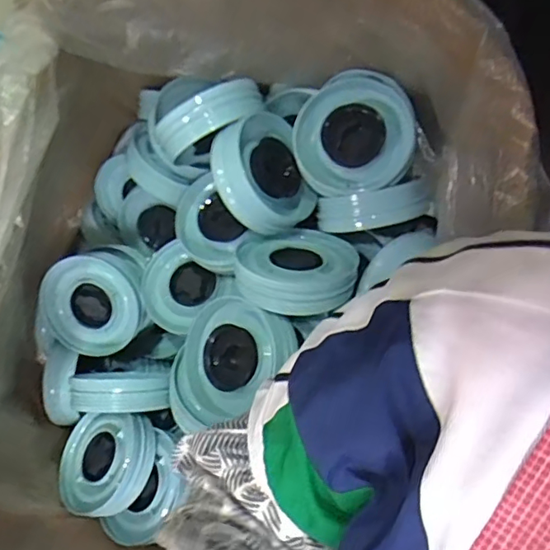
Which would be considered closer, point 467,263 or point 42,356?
point 467,263

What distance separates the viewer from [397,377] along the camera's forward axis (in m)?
0.196

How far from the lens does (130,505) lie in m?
0.649

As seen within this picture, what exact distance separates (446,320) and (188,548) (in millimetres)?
202

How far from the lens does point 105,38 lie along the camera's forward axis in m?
0.558

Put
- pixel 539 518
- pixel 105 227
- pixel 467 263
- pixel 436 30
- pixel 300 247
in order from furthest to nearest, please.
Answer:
pixel 105 227, pixel 300 247, pixel 436 30, pixel 467 263, pixel 539 518

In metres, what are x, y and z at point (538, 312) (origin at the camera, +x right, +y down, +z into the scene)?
(0.087, 0.012, 0.172)

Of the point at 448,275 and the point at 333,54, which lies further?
the point at 333,54

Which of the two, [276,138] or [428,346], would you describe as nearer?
[428,346]

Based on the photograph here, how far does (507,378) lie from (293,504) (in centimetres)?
14.3

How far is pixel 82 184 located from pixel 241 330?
527 millimetres

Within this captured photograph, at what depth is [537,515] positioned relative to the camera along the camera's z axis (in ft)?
0.558

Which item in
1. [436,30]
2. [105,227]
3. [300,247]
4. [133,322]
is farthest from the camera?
[105,227]

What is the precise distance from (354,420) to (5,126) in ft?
1.491

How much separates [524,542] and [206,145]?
562 mm

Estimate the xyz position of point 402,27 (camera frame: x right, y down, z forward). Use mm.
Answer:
(132, -256, 546)

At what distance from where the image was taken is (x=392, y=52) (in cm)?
60.3

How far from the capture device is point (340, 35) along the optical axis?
0.614 metres

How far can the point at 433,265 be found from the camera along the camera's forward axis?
0.707 ft

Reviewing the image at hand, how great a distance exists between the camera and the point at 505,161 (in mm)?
455

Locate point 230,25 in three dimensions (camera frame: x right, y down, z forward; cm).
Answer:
(-5.2, -29.0, 61.4)

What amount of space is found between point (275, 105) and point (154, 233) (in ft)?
0.854

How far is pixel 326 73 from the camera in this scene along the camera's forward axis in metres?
0.677
